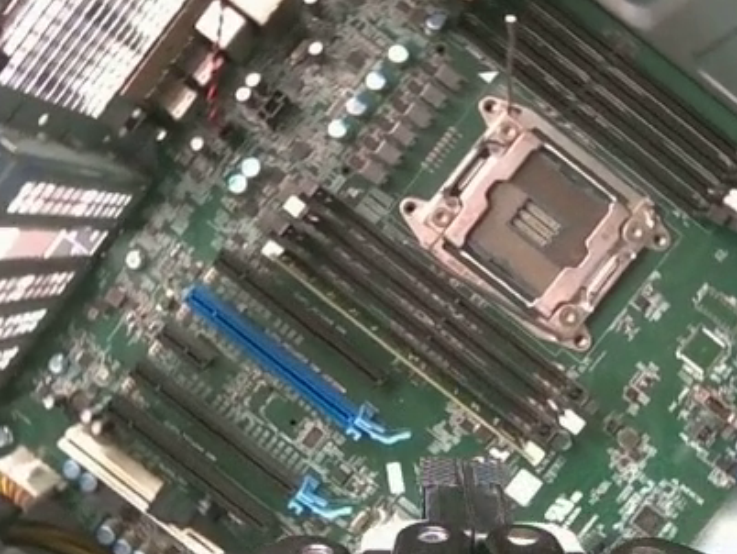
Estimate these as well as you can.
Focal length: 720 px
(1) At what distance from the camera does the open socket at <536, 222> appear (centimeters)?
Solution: Estimated at 32 centimeters.
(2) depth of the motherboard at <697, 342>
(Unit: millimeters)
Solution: 314 millimeters, roughly.
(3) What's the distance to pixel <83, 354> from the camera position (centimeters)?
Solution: It's 34 centimeters away.
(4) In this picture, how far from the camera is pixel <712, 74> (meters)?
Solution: Looks like 0.29 meters.
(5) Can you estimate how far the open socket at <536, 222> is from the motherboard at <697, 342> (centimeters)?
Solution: Somewhere around 9 centimeters.
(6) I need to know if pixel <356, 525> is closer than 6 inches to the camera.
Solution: No
